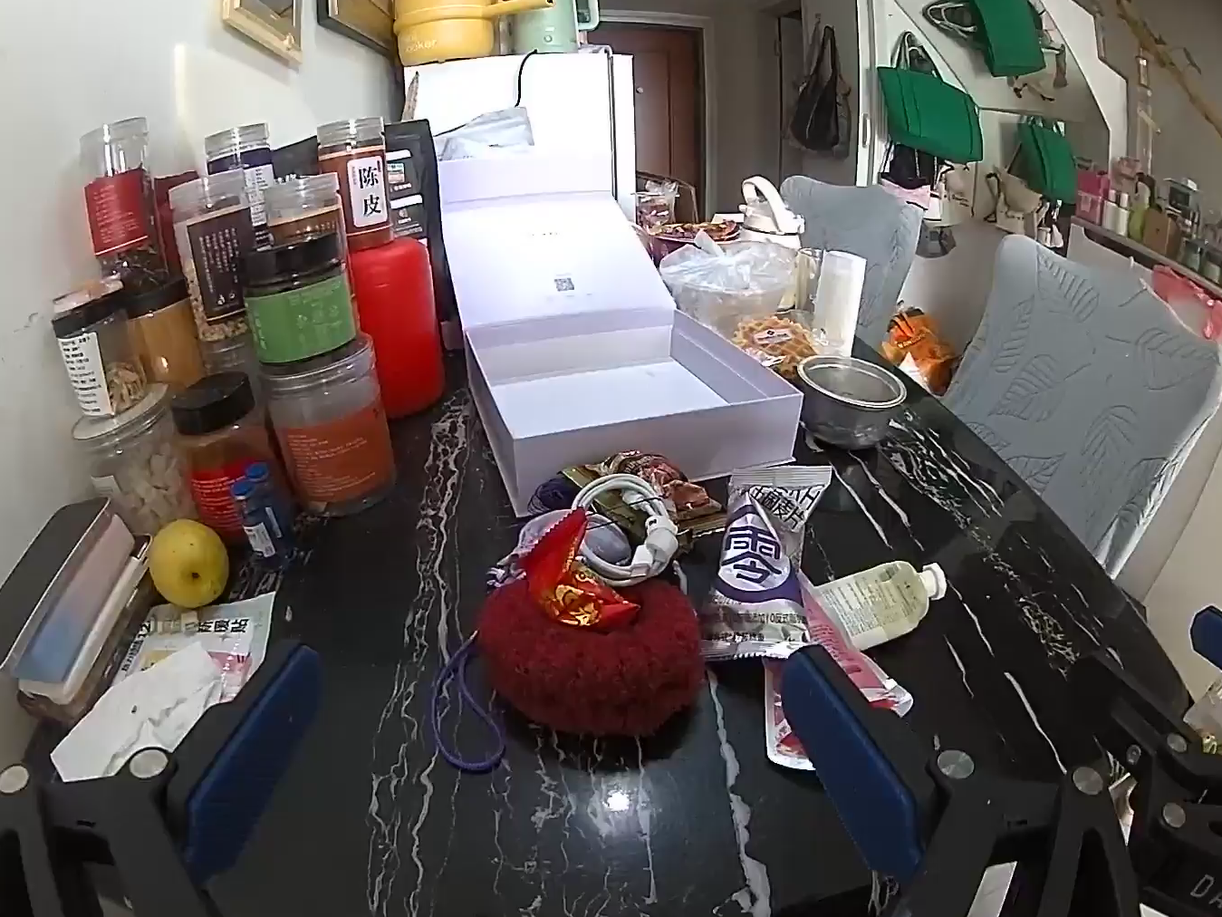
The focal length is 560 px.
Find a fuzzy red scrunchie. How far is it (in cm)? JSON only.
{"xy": [621, 681], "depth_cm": 20.7}
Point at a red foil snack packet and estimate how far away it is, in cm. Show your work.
Pixel: (566, 591)
Edges: (547, 533), (600, 628)
Size in the image = √((600 - 547)² + (628 - 533)²) = 109 px
Physical size ≈ 4.9 cm
Distance from the camera = focal length · physical size / size in the image = 560 · 4.9 / 109 = 25.2 cm
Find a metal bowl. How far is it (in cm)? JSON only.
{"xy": [848, 407], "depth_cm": 38.5}
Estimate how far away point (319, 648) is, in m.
0.28
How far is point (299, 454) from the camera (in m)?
0.35
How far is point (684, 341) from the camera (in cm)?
54.2
